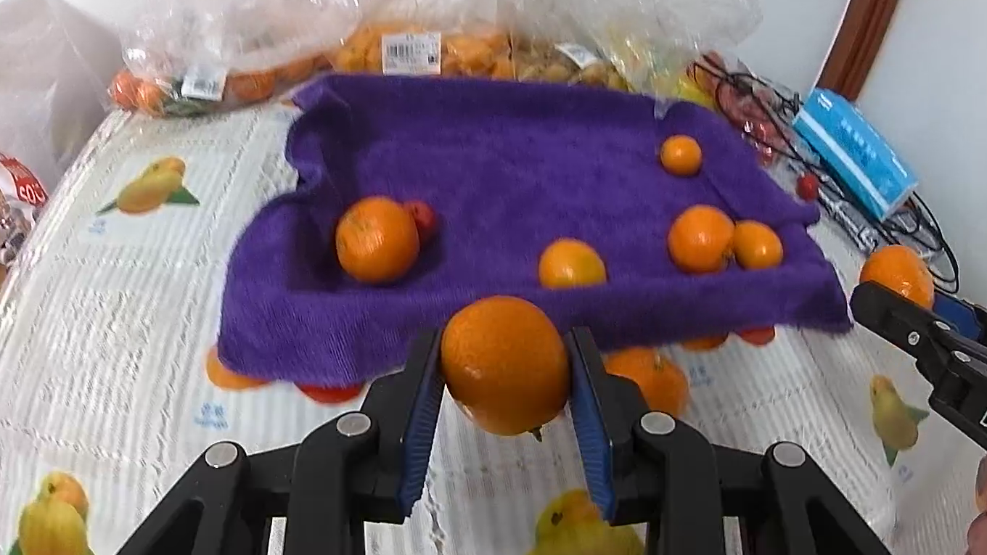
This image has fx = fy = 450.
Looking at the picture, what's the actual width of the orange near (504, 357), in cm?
Probably around 2.9 cm.
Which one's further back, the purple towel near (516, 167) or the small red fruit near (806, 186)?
I'd go with the small red fruit.
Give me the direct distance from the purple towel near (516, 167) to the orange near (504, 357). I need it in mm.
I'd say 225 mm.
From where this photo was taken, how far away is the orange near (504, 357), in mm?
Looks like 98 mm.
